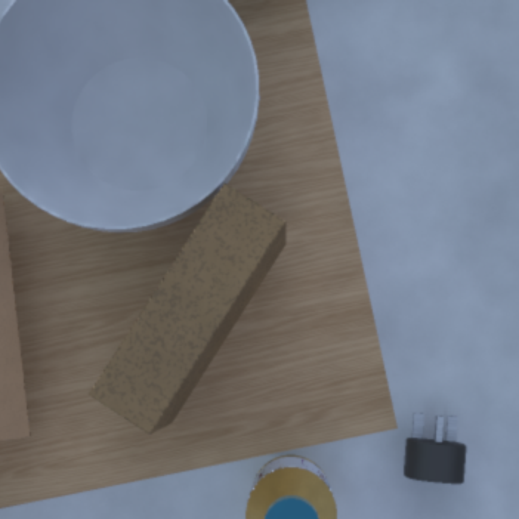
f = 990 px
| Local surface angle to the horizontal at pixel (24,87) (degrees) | 63 |
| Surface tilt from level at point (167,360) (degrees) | 0 |
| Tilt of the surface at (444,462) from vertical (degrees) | 87 |
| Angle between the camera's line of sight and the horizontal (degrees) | 84 |
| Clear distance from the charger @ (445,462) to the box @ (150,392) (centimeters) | 13.0 |
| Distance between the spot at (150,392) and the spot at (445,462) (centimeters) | 19.5 |
